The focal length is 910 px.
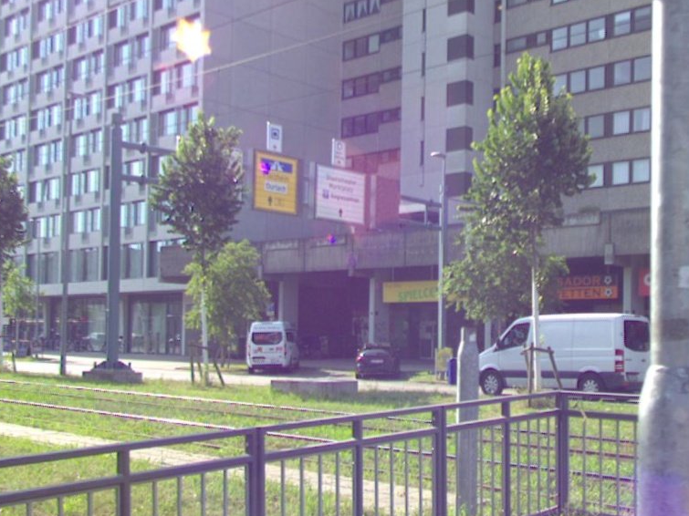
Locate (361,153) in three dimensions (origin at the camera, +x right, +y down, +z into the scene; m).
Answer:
(1.27, -7.11, 64.87)

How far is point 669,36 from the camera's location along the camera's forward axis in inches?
80.3

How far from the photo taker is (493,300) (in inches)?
1318

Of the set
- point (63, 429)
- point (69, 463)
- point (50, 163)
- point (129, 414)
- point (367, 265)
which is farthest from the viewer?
point (50, 163)

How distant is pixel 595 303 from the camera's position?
125 feet

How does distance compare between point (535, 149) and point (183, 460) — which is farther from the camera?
point (535, 149)

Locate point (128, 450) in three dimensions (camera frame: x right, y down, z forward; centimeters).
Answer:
(-257, 226, 1097)

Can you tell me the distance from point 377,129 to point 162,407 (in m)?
47.4

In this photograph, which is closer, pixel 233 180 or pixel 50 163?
pixel 233 180

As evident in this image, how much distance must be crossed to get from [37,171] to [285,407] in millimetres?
61392

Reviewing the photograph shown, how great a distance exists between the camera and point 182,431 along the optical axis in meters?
13.9

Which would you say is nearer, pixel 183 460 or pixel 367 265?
pixel 183 460

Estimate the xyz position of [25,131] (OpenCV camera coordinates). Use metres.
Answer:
(-25.64, -9.82, 75.60)

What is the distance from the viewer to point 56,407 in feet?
58.5

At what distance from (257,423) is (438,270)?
28.3 m

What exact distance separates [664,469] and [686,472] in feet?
1.12

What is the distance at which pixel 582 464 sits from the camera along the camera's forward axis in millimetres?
10302

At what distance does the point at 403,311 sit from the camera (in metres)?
52.9

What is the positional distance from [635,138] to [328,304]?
81.1 ft

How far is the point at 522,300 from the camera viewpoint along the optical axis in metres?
33.8

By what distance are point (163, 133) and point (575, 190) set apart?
47.8 m

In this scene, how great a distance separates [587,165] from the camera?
18005 mm

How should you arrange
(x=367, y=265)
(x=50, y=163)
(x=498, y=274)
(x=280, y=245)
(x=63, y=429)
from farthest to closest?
(x=50, y=163) → (x=280, y=245) → (x=367, y=265) → (x=498, y=274) → (x=63, y=429)
